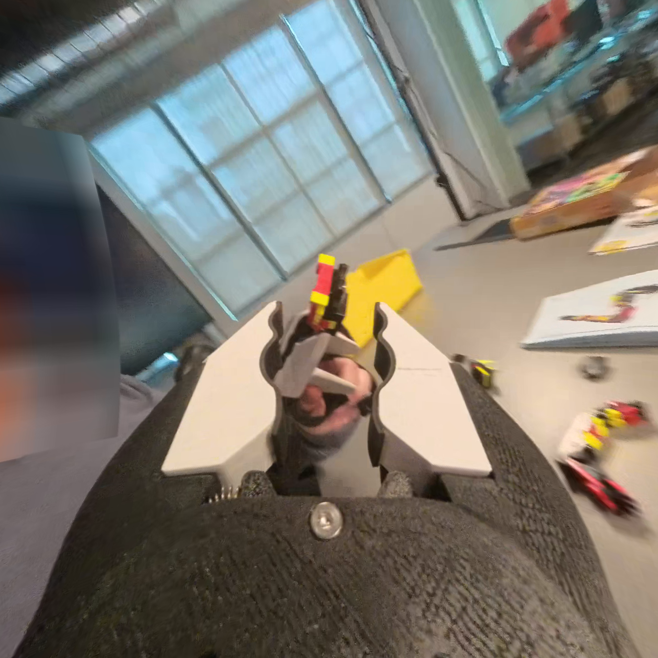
Could you check which is nearer to the camera, point (249, 16) or point (372, 87)?
Point (249, 16)
Length of the straight line joining point (155, 216) and point (570, 390) (m)?
About 3.37 m
How far away does point (205, 195) sit from the point where this was shot (m)?
About 2.82 m
How far is point (570, 390) from me, looking through this camera (m)?
About 0.25 m
